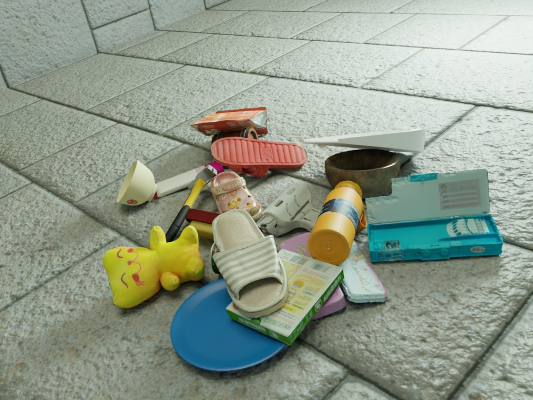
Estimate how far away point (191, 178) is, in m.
1.401
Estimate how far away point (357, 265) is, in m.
0.964
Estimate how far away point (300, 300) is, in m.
0.897
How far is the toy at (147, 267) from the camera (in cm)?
105.3
